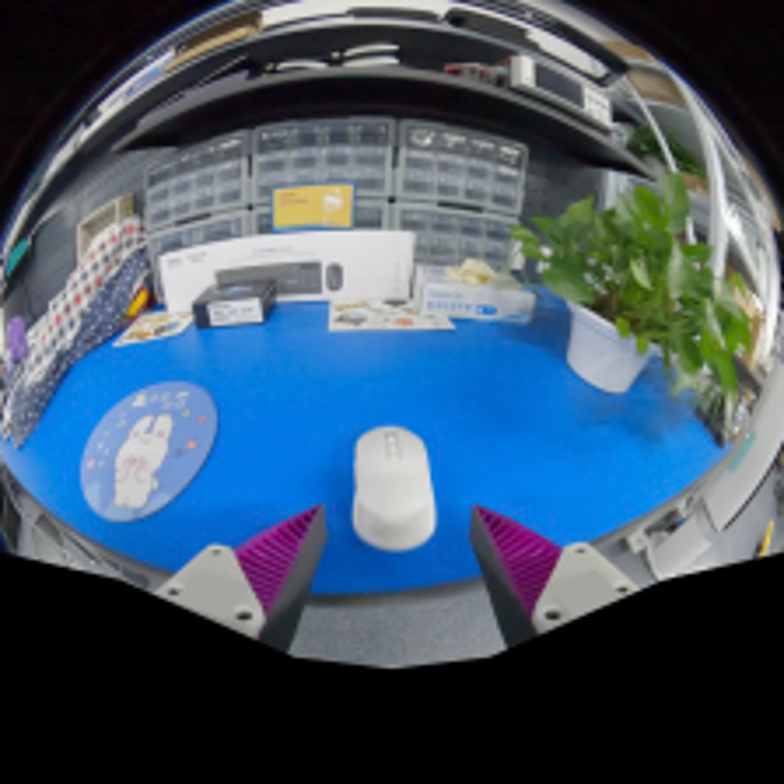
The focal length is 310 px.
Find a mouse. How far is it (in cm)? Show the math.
Position in the image: (393, 484)
Edge pixels: (355, 490), (432, 490)
Span in the image = 432 − 355 = 77 px
True span ≈ 5.7 cm
Depth = focal length × true span ÷ span in the image = 310 × 5.7 ÷ 77 = 22.9 cm
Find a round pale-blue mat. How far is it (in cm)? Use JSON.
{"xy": [148, 446], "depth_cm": 24.6}
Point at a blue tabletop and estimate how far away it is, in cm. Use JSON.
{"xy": [526, 439], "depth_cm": 30.4}
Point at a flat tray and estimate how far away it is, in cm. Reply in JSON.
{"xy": [155, 327], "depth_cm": 47.9}
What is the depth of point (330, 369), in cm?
38.4
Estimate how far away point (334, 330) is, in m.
0.471
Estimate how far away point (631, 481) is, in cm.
25.1
